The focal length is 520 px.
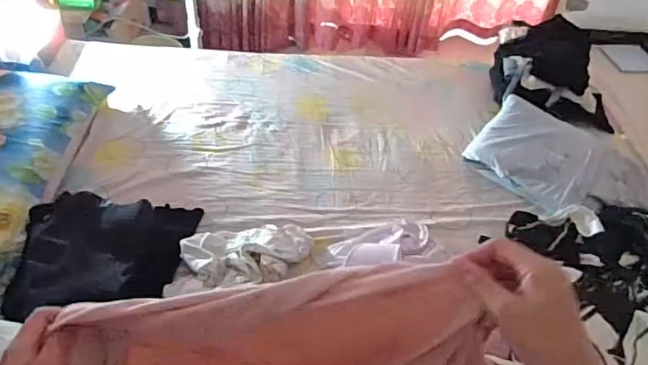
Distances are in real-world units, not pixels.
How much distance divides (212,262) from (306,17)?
188.5 cm

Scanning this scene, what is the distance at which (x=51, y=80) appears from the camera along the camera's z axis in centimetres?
152.3

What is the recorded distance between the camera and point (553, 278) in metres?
0.364

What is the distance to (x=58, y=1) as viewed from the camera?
6.493 ft

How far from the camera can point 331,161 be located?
1569mm

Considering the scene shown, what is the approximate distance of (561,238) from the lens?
137.9cm

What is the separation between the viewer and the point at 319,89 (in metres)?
1.789

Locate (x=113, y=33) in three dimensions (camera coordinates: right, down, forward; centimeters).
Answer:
(-85.0, -60.0, 209.8)

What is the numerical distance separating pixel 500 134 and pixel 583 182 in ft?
0.865

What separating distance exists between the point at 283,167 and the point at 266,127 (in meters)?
0.180

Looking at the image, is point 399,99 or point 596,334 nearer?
point 596,334

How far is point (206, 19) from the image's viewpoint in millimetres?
2579

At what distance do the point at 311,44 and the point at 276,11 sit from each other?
27.5 cm

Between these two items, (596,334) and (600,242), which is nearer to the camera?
(596,334)

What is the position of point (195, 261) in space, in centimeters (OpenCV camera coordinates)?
(-30.4, 18.7, 123.0)

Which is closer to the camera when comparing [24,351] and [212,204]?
[24,351]

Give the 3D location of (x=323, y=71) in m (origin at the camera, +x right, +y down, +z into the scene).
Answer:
(-0.002, -0.392, 1.834)

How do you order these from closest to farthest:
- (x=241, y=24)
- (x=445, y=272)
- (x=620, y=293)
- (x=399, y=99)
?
1. (x=445, y=272)
2. (x=620, y=293)
3. (x=399, y=99)
4. (x=241, y=24)

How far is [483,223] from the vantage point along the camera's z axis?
143.4 cm

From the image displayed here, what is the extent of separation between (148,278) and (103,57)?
0.965 meters

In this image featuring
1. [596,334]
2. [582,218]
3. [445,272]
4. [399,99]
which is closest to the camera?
[445,272]

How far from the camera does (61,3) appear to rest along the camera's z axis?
1981 mm

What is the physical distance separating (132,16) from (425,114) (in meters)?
1.345
